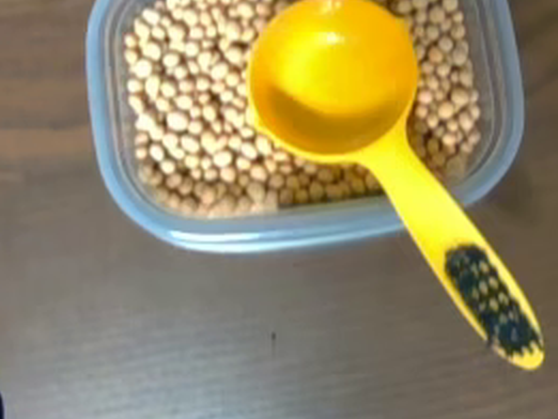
The spot at (x=105, y=242) appears at a camera distance of 327 mm.
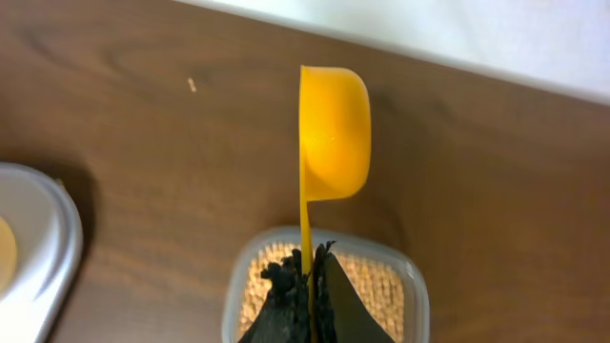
The spot at (x=69, y=221) appears at a camera distance of 277 mm.
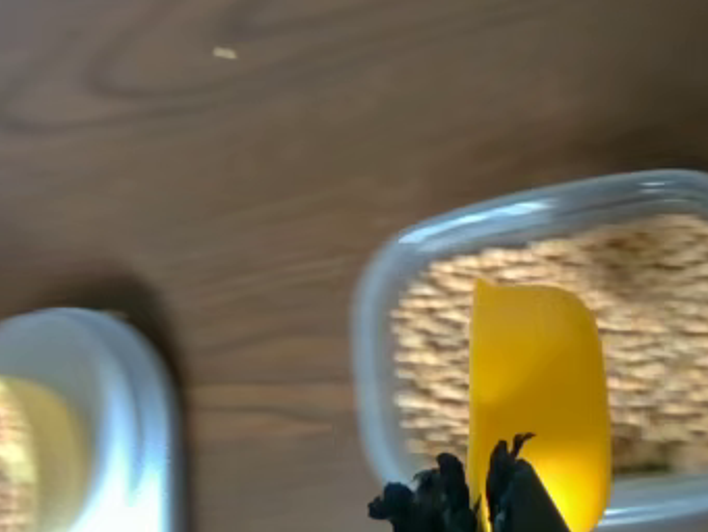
The spot at (x=171, y=196) appears at a camera distance of 425 mm.
